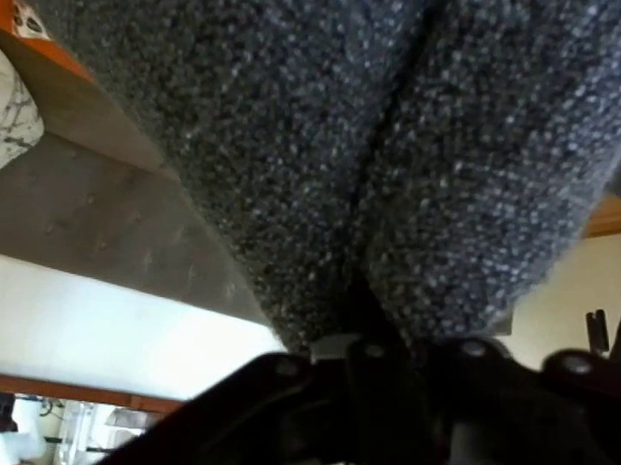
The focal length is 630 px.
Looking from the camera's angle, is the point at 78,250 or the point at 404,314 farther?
the point at 78,250

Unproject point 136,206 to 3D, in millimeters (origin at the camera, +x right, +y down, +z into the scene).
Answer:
(-528, -80, 1875)

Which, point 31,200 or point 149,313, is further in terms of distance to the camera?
point 149,313

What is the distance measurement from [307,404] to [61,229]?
176.3 cm

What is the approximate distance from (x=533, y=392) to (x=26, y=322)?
1.866m

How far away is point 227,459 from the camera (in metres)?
0.099

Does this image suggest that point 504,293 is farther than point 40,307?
No

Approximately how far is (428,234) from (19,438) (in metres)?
3.271

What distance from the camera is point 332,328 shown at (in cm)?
15.9

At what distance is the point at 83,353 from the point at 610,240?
8.225 ft

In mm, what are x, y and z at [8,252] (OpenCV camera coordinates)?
(-822, 53, 1662)

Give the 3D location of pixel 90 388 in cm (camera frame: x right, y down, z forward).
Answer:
(-66.5, 47.2, 184.8)

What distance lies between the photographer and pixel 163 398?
2.048 meters

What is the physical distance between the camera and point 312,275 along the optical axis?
0.156 m

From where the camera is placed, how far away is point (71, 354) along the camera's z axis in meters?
1.840

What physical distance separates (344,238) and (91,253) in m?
1.771

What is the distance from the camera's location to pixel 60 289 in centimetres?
182.7

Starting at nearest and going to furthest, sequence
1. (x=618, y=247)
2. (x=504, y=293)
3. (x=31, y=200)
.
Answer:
(x=504, y=293), (x=31, y=200), (x=618, y=247)

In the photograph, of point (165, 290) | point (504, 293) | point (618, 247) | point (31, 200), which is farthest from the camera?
point (618, 247)

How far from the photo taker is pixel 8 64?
1.190 m

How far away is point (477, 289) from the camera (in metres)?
0.145

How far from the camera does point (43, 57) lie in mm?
1213

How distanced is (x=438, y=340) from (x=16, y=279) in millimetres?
1823
